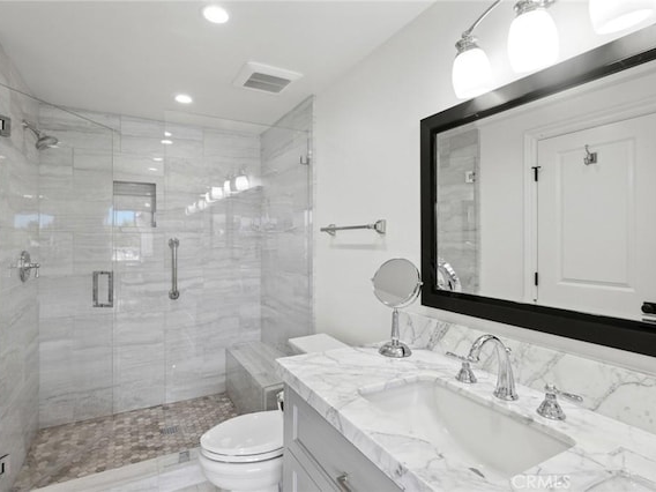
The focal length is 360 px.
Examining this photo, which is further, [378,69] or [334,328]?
[334,328]

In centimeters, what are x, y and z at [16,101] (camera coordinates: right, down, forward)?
(-169, -78, 193)

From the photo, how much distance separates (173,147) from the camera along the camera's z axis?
2807 millimetres

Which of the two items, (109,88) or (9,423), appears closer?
(9,423)

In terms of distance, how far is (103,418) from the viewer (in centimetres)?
246

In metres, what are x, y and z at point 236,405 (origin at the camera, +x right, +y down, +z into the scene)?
(-0.69, 1.21, 2.69)

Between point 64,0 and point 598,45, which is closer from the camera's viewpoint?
point 598,45

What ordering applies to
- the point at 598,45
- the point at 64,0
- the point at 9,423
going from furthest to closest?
the point at 9,423 > the point at 64,0 > the point at 598,45

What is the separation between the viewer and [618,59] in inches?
35.2

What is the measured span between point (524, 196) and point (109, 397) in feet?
9.41

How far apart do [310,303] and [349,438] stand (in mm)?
1645

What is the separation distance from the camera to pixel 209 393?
9.57 ft

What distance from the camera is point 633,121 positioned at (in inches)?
34.2

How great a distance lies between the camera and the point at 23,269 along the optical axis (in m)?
2.03

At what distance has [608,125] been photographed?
916 millimetres

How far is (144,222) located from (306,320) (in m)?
1.43

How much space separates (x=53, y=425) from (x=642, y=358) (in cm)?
306

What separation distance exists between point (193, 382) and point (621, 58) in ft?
10.2

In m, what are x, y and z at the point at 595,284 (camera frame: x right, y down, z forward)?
(0.71, 0.10, 0.95)

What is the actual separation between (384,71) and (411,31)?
0.74ft

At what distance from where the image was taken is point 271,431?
1795 millimetres

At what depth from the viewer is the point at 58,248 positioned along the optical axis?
2.20 metres

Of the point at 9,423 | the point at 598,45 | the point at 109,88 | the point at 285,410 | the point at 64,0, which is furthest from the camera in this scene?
the point at 109,88
